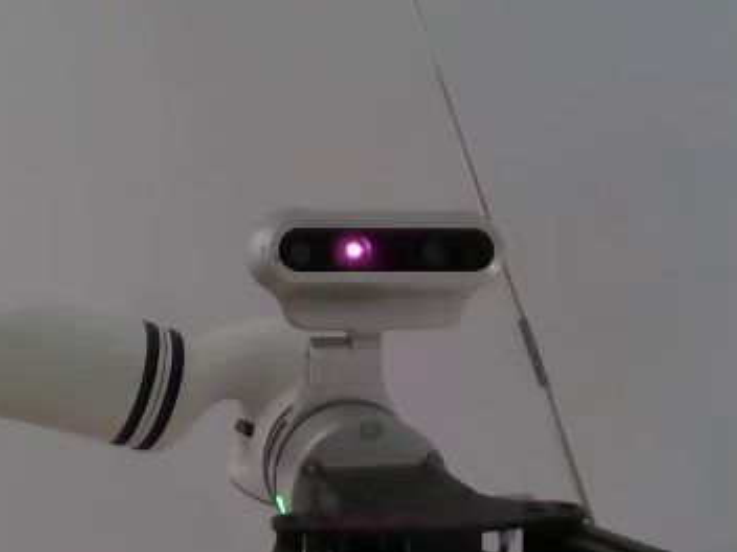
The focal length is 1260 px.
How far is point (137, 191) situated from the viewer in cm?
84.6

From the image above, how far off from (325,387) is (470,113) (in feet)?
1.22

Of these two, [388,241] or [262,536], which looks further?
[262,536]

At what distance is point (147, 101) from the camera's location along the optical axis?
0.84m

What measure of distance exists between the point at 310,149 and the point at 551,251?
0.17 m

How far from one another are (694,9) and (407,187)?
8.53 inches

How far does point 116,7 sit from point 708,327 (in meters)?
0.44

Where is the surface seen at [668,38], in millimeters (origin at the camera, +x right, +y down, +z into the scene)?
(194, -154, 826)

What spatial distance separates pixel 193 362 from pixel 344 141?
12.68 inches

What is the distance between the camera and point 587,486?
2.770 ft

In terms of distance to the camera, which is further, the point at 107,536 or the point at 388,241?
the point at 107,536

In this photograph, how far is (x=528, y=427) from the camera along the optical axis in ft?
2.77

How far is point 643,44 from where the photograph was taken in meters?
0.83

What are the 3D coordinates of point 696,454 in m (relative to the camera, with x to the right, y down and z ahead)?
(0.214, 0.117, 0.839)

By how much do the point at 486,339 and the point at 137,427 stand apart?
13.74 inches

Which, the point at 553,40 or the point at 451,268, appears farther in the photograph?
the point at 553,40

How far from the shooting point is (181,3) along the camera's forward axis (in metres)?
0.84

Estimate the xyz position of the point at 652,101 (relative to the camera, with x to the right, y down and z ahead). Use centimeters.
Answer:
(18.5, -11.4, 83.0)

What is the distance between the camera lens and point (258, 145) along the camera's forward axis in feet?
2.77

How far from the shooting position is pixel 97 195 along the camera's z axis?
2.777 feet

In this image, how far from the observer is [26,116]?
2.772 ft
